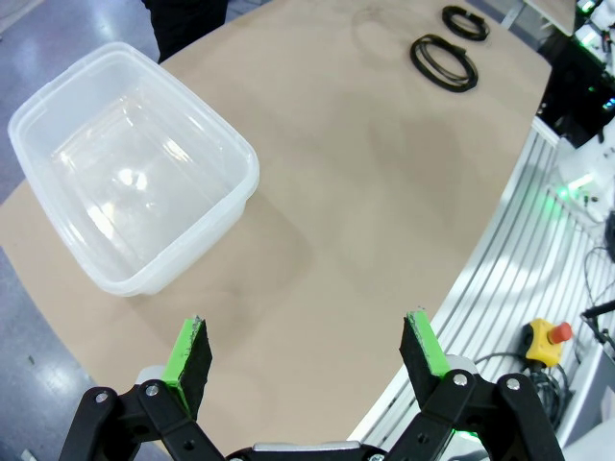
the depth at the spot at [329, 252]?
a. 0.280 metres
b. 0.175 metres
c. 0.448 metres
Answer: c.
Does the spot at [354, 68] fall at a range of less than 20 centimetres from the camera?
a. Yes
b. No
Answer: b.
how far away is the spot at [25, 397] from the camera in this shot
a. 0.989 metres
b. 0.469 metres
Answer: a.
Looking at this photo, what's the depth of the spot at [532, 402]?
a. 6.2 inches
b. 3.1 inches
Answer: b.
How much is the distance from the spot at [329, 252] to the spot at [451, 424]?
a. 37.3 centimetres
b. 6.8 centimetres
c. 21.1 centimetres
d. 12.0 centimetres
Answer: a.
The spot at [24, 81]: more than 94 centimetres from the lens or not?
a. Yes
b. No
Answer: a.
